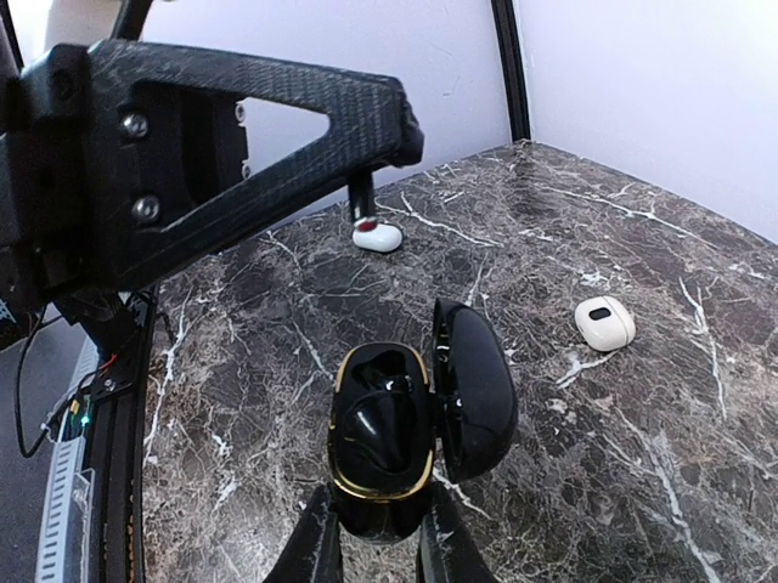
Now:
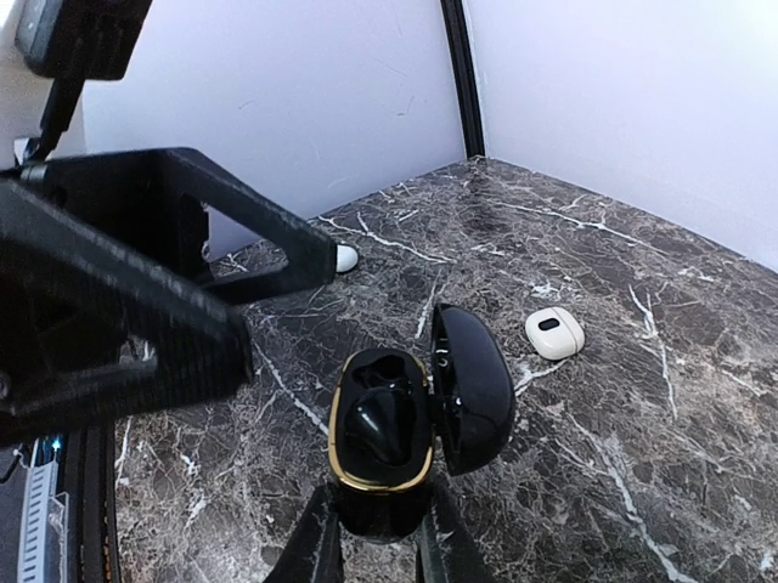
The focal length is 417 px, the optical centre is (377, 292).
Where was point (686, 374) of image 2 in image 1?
[736, 373]
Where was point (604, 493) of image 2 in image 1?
[651, 494]
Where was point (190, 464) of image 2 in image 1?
[221, 445]
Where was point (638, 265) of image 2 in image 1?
[689, 257]
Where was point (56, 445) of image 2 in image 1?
[85, 420]
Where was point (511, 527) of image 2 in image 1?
[554, 525]
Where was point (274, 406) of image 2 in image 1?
[311, 387]
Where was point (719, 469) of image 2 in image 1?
[766, 475]
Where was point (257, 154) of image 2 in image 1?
[298, 131]
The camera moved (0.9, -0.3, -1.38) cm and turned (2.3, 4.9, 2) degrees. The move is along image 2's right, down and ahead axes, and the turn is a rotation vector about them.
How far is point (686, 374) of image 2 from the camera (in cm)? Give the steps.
Same point in image 1: (736, 373)
Lens distortion: too large to triangulate
Estimated depth: about 27.5 cm
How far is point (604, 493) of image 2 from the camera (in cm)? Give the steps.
Same point in image 1: (651, 494)
Lens distortion: too large to triangulate
Estimated depth: about 22.3 cm
